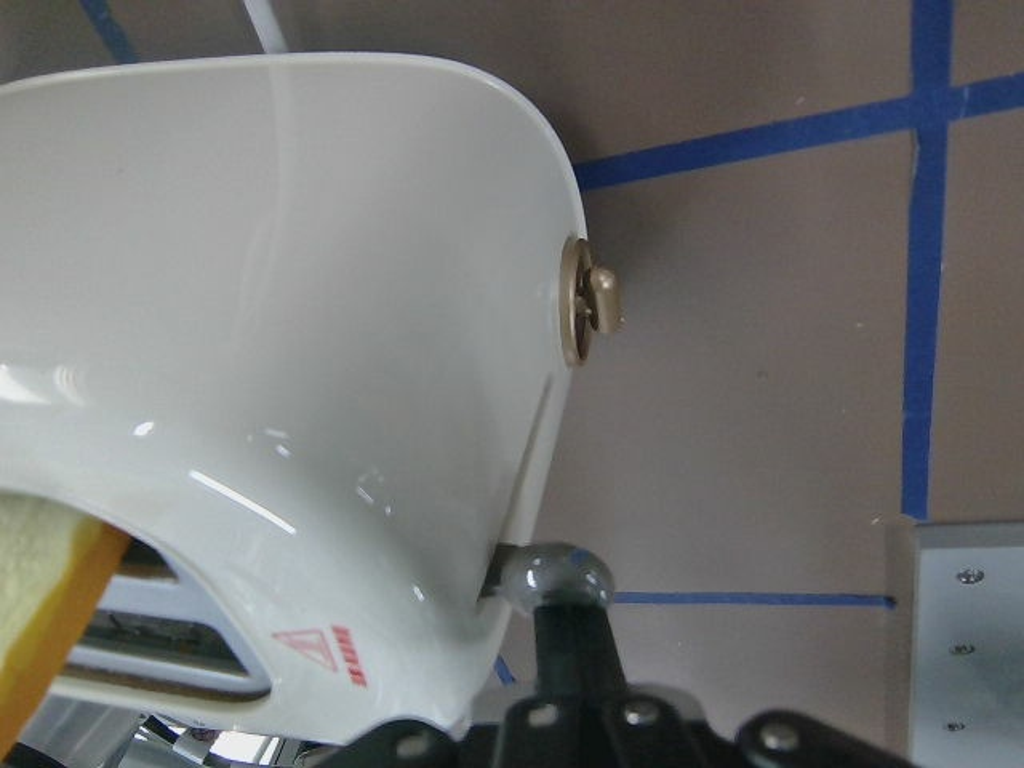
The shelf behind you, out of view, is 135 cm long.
- What is the depth value of the beige dial at (583, 304)? Tell me briefly.
- About 0.216 meters from the camera.
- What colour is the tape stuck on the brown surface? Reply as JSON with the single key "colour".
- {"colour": "blue"}
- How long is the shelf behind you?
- The shelf behind you is 135 cm long.
- how long is the thing, the lever knob at (554, 578)
Tell me briefly.
- around 0.023 meters
- How far should the jaws open to grab the lever knob at (554, 578)? Tell me briefly.
- Roughly 0.012 meters.
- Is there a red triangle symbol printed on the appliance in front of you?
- Yes, there is
- Checking: how far is the lever knob at (554, 578) from my camera right now? Tell me briefly.
- Approximately 0.152 meters.
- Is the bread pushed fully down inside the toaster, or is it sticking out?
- Sticking out
